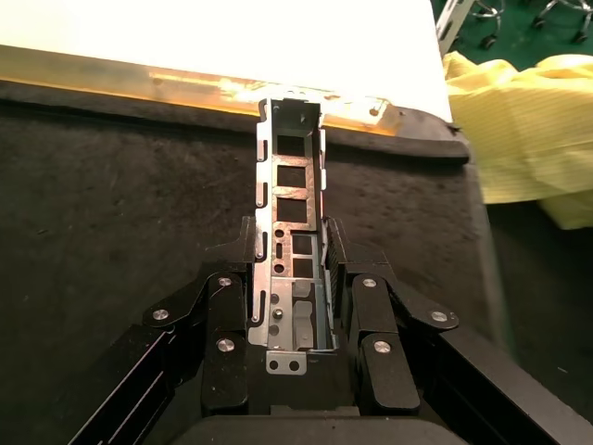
**Question:** I'm trying to figure out how much farther back the point at (360, 63) is than the point at (385, 318). Any idea?
**Answer:** 37.0 cm

**Question:** I want to know how far the point at (523, 236) is from the camera.
**Answer:** 48.0 cm

**Question:** Give the range difference of the point at (526, 44) relative to the point at (10, 252).
**Answer:** 182.1 cm

**Question:** What's the distance to the point at (213, 45) from the camera position?
**Answer:** 43.2 cm

